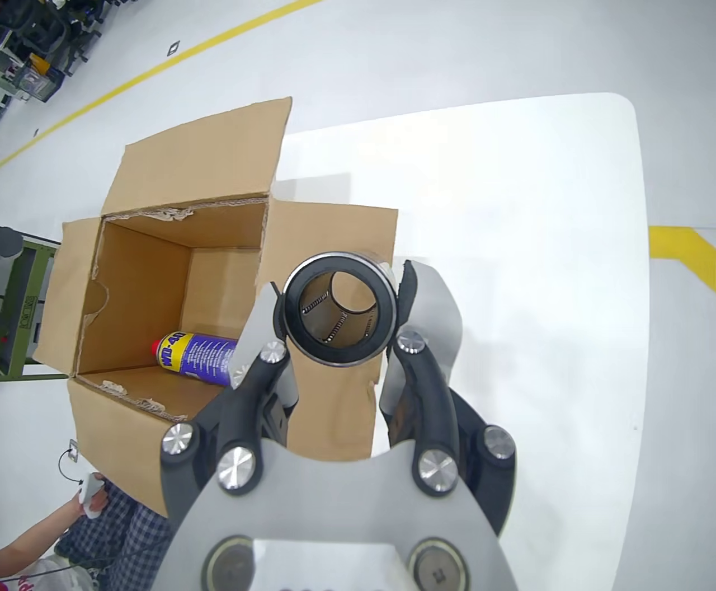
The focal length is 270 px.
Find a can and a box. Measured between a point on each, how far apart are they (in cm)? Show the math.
Can: at (194, 355), depth ≈ 38.1 cm
Box: at (167, 236), depth ≈ 42.7 cm
Difference in the image plane ≈ 19.3 cm
Depth difference = 42.7 − 38.1 = 4.6 cm
Total distance = √(difference in the image plane² + depth difference²) = √(19.3² + 4.6²) = 19.8 cm
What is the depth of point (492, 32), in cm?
100.2
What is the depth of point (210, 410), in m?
0.083
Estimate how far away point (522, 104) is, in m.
0.324
